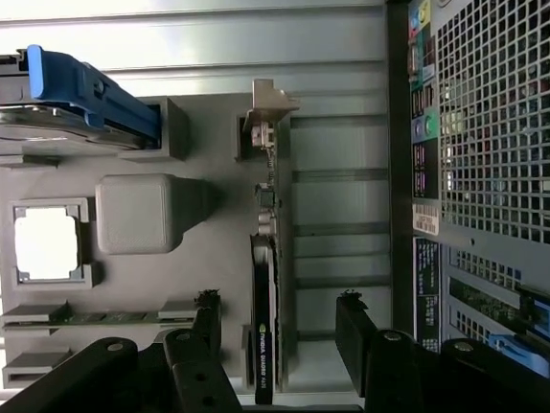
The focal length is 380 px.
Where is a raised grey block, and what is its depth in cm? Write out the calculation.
Position in the image: (144, 211)
Edge pixels: (158, 173), (158, 253)
Size in the image = 253 - 173 = 80 px
True size ≈ 2.8 cm
Distance from the camera = focal length * true size / size in the image = 380 * 2.8 / 80 = 13.3 cm
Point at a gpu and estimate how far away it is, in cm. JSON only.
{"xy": [266, 276], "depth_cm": 19.9}
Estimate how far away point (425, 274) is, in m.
0.261
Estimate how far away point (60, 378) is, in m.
0.082
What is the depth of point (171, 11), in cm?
27.6
